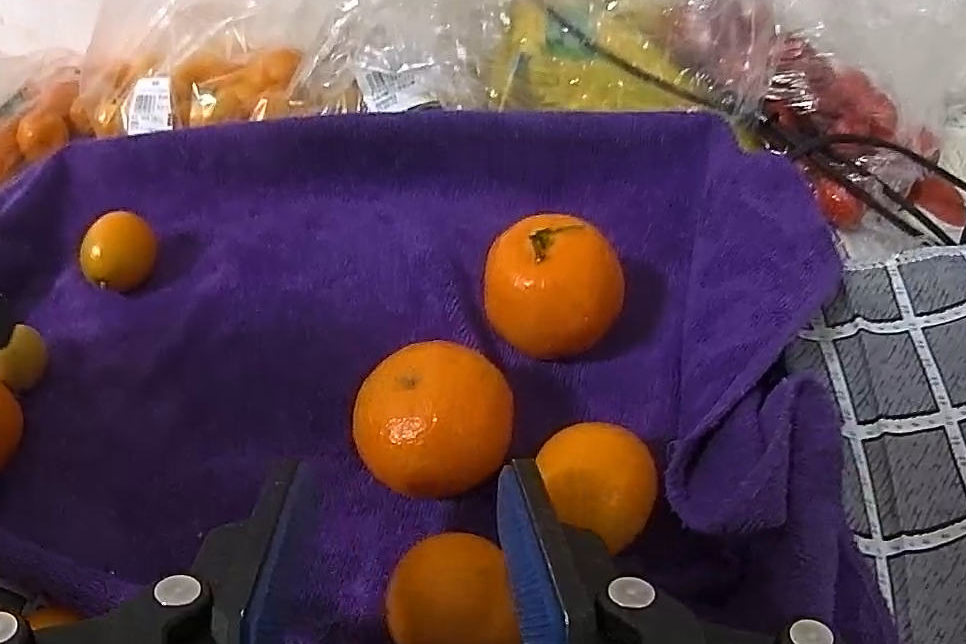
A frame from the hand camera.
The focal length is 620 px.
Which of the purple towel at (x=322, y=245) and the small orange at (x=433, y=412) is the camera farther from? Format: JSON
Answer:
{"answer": "purple towel"}
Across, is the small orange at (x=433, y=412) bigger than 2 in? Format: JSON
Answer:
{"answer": false}
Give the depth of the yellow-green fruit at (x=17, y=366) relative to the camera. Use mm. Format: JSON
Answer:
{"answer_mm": 204}
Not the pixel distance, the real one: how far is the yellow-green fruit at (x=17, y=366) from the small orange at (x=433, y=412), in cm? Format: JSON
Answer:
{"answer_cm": 16.6}
